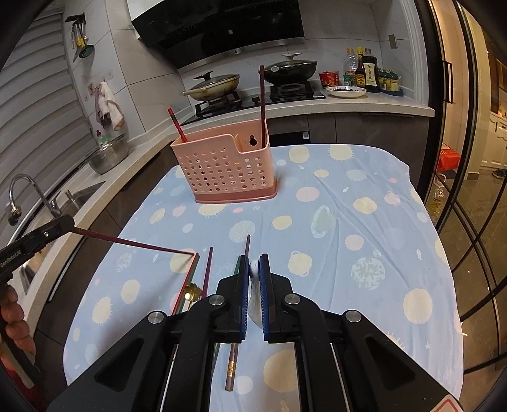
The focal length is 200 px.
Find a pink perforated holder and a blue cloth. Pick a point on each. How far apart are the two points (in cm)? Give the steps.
Pink perforated holder: pixel (226, 165), depth ≈ 35.0 cm
Blue cloth: pixel (347, 228), depth ≈ 28.9 cm
Difference in the image plane ≈ 23.0 cm
Depth difference = 35.0 - 28.9 = 6.1 cm
Total distance = sqrt(difference in the image plane^2 + depth difference^2) = sqrt(23.0^2 + 6.1^2) = 23.8 cm
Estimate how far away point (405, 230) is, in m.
0.252
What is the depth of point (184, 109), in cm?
122.3
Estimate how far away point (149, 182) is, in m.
0.775
